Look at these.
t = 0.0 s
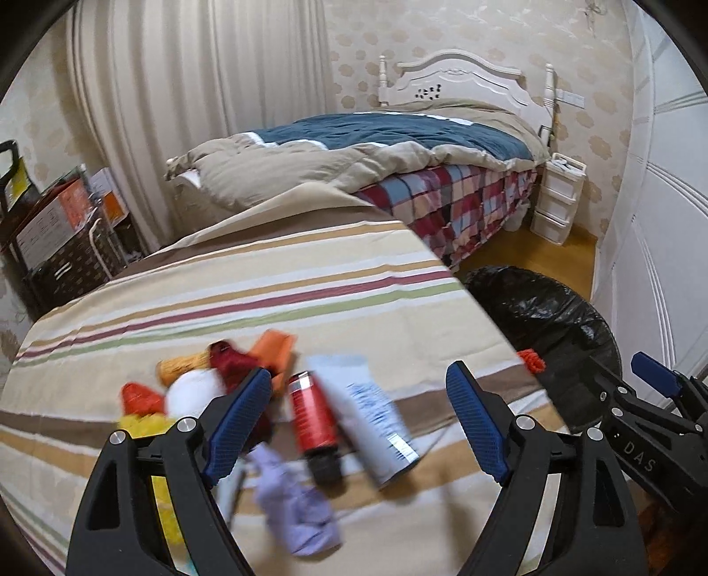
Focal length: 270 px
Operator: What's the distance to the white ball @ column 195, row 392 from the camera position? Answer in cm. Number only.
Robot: 13
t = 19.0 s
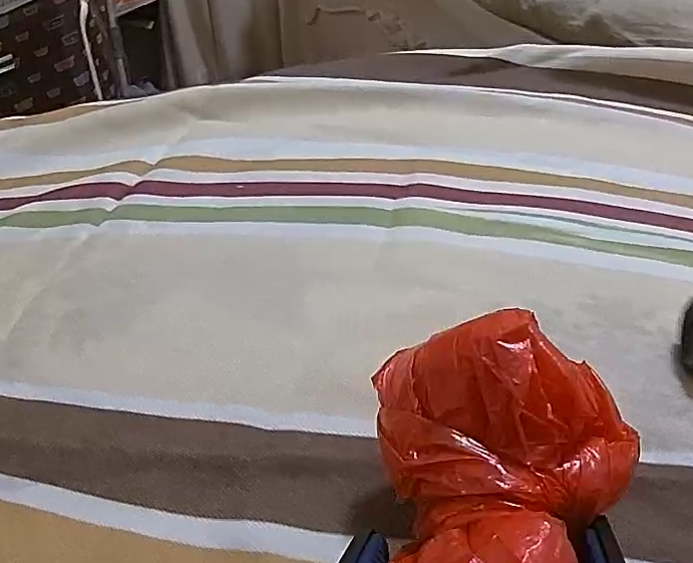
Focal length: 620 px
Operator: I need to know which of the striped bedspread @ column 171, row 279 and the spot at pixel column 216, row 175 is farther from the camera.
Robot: spot at pixel column 216, row 175
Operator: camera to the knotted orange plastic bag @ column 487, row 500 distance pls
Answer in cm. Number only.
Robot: 10
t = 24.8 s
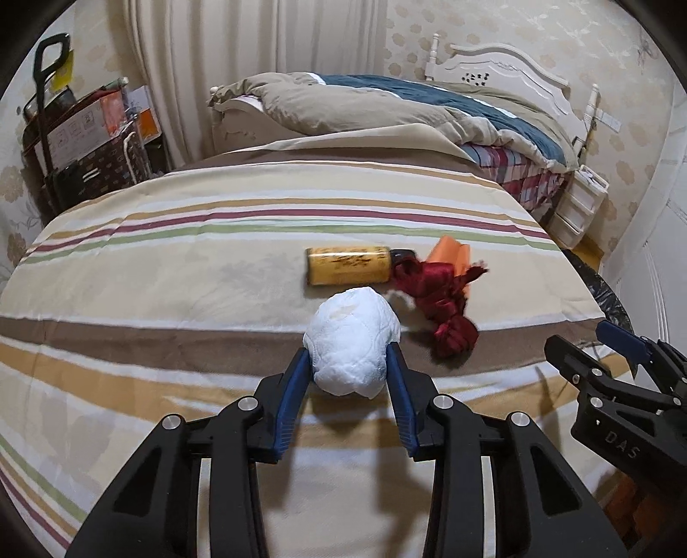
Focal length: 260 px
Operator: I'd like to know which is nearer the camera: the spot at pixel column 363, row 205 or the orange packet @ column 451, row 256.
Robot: orange packet @ column 451, row 256
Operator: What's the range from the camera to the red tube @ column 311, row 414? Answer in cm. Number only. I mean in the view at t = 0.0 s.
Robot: 14
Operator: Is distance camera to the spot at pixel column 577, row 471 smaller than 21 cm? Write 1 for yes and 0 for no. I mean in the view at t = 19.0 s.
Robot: 1
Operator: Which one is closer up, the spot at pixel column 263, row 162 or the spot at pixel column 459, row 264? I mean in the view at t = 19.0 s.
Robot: spot at pixel column 459, row 264
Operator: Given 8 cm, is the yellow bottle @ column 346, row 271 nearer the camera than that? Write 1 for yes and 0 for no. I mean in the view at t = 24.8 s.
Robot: 0
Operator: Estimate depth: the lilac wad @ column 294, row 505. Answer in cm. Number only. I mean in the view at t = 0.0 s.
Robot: 10
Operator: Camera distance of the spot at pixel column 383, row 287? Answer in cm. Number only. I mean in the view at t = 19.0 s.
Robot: 20
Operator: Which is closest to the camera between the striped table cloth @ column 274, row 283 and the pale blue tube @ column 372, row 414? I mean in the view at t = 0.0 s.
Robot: pale blue tube
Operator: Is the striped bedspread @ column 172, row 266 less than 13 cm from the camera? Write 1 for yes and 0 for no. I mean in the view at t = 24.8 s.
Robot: 0
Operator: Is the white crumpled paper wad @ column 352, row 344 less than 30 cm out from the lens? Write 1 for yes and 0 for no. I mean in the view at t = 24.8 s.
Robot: 1
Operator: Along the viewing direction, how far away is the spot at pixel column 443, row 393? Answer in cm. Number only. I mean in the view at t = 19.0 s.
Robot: 11
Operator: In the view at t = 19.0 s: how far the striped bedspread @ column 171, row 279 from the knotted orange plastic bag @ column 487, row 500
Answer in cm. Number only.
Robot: 15
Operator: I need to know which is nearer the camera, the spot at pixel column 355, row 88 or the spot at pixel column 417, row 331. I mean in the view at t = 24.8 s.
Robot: spot at pixel column 417, row 331
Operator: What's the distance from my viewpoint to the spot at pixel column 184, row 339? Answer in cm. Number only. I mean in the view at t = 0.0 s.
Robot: 21
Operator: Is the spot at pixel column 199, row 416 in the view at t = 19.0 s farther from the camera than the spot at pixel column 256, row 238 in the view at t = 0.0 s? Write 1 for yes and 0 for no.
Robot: 0
